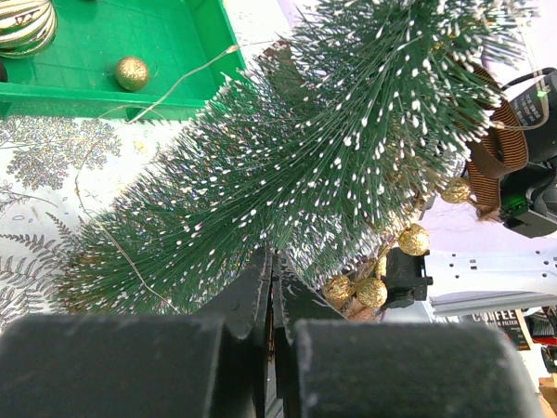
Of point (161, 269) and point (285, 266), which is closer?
point (285, 266)

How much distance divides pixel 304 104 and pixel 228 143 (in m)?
0.040

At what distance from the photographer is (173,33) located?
52.2cm

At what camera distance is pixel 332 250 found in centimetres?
16.5

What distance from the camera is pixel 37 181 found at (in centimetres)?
33.4

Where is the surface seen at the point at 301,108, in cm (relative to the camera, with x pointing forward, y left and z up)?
(15.5, -1.0, 4.3)

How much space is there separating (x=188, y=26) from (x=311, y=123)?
0.496 metres

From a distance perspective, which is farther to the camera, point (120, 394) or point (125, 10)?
point (125, 10)

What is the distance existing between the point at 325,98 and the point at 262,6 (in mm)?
710

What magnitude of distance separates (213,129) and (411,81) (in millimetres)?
89

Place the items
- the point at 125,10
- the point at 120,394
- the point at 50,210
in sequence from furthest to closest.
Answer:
1. the point at 125,10
2. the point at 50,210
3. the point at 120,394

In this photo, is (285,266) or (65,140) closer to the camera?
(285,266)

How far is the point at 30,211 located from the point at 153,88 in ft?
0.731

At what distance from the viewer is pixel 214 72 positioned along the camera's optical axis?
0.550 m

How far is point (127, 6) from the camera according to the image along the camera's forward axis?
47.4 cm

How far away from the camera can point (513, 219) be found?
345 mm

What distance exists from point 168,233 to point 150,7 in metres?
0.454

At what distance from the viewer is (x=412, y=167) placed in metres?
0.157

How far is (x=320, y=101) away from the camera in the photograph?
15.2 centimetres

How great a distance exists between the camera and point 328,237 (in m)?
0.164

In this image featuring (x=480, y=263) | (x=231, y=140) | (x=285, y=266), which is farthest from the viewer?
(x=480, y=263)

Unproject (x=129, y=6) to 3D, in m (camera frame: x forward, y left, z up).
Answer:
(0.477, 0.200, 0.272)

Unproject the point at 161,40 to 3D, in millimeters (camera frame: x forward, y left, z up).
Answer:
(501, 165, 236)
